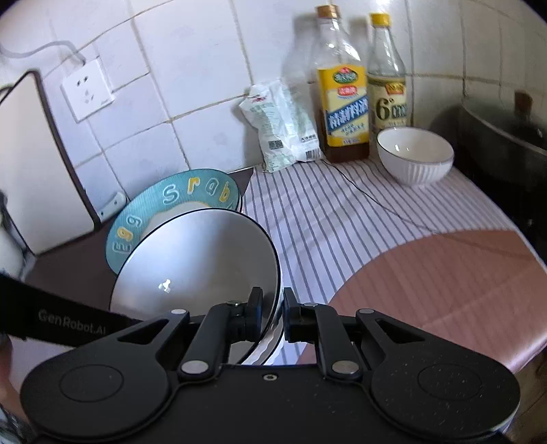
From the viewpoint of this shot, is the spot at column 431, row 321 under 100 mm away? Write 1 for yes and 0 for no. -> 0
Between the spot at column 235, row 287 and the spot at column 211, row 81, which is further from where the shot was taken? -> spot at column 211, row 81
Say which is more distant from the camera: the spot at column 66, row 253 or the spot at column 110, row 46. -> spot at column 66, row 253
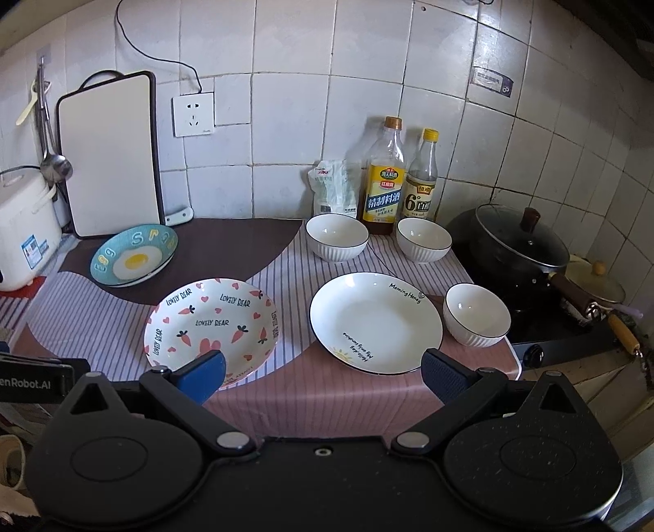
From the viewpoint of this shot, is the spot at column 218, row 153 under 300 mm away? Write 1 for yes and 0 for no. -> 0
Between the spot at column 522, row 313 and the spot at column 397, row 363, which is further from where the shot was taken? -> spot at column 522, row 313
Say which is more distant from the camera: the spot at column 273, row 199 or the spot at column 202, row 336. -> spot at column 273, row 199
